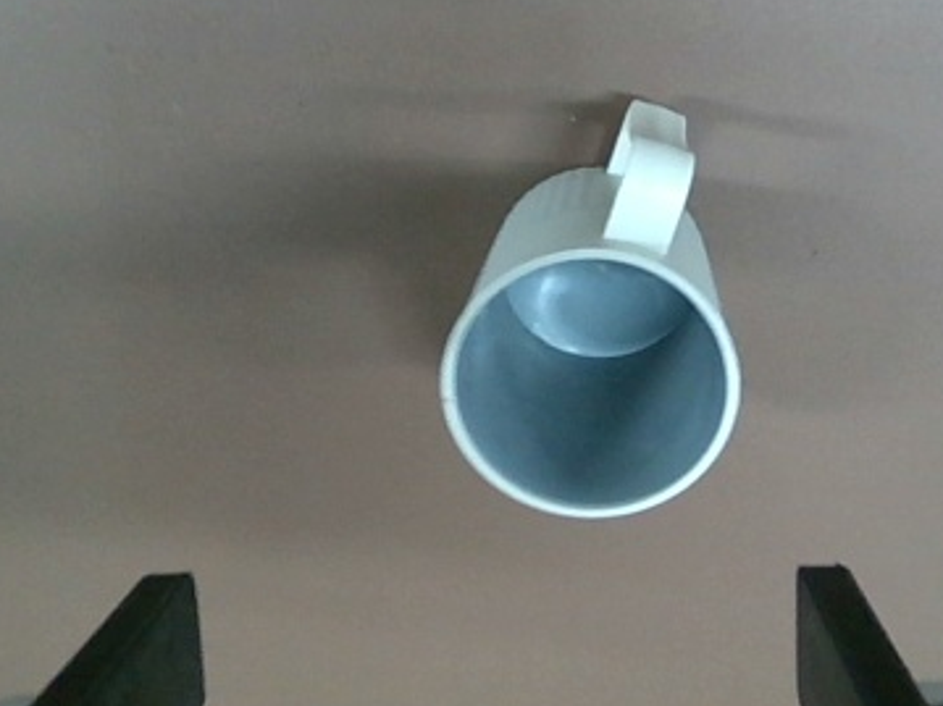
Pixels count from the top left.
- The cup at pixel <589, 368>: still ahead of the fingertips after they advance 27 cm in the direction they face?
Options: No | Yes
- No
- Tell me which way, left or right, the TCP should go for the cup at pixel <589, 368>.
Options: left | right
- right
